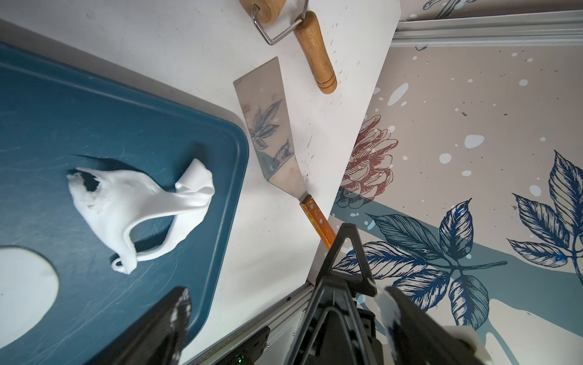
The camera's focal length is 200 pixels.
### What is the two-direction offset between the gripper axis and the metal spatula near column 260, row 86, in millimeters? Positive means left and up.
[+32, +69]

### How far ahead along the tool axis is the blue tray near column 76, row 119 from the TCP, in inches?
2.7

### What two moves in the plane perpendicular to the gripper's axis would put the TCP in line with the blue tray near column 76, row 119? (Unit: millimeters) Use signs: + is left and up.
[+133, +61]

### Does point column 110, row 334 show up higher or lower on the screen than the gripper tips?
lower

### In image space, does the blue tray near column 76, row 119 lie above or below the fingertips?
above

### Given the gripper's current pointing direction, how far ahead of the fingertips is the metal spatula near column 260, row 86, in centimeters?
19.6

